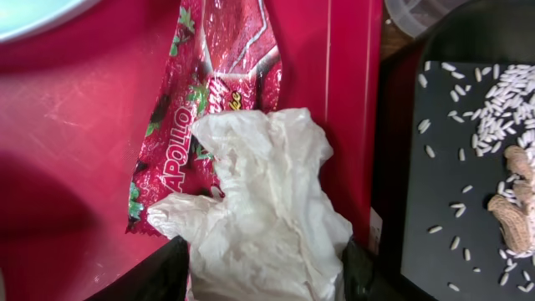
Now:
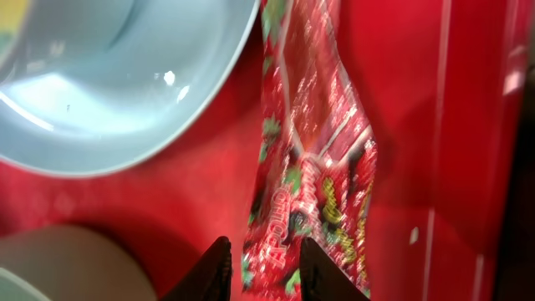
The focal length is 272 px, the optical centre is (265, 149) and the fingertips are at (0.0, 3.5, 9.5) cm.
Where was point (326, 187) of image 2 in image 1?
[232, 104]
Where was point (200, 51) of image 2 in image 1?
out of view
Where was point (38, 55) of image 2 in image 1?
out of view
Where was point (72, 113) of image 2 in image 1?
out of view
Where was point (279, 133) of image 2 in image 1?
[192, 40]
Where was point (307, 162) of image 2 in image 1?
[214, 82]
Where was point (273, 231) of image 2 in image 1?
[171, 157]
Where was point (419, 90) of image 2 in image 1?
[315, 23]
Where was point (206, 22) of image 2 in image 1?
out of view
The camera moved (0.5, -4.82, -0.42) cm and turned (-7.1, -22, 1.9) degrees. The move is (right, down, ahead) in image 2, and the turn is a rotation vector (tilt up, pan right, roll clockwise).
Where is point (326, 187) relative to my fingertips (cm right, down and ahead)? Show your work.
In image 1: (232, 104)
Lens distortion: small
Without the rotation = (232, 104) rotated by (7.1, 22, -1.9) degrees = (337, 66)
Shift in y = 66 - 187 = -121 px
Pixels from centre = 66 - 149 = -83 px
Depth = (focal length * move down - pixels from centre * move ahead) / shift = (272 * (-4.82) - (-83) * (-0.42)) / (-121) = (-1311.04 - 34.86) / (-121) = -1345.9 / (-121) = 11.1 cm
Right of the camera = (x - centre x) * depth / focal length = (326 - 265) * 11.1 / 272 = 2.5 cm
Down from the camera = (y - centre y) * depth / focal length = (187 - 149) * 11.1 / 272 = 1.6 cm
Offset = (right, down, depth) - fingertips = (2.5, 1.6, 11.1) - (0.0, 3.5, 9.5) = (2.5, -1.9, 1.6) cm
Between the fingers? no
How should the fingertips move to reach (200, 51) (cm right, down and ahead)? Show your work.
In image 1: out of view, so can't triangulate
Estimated depth ~ 10.6 cm
Right of the camera = (x - centre x) * depth / focal length = (200 - 265) * 10.6 / 272 = -2.5 cm
Down from the camera = (y - centre y) * depth / focal length = (51 - 149) * 10.6 / 272 = -3.8 cm
Offset = (right, down, depth) - fingertips = (-2.5, -3.8, 10.6) - (0.0, 3.5, 9.5) = (-2.5, -7.3, 1.1) cm
Between the fingers? no
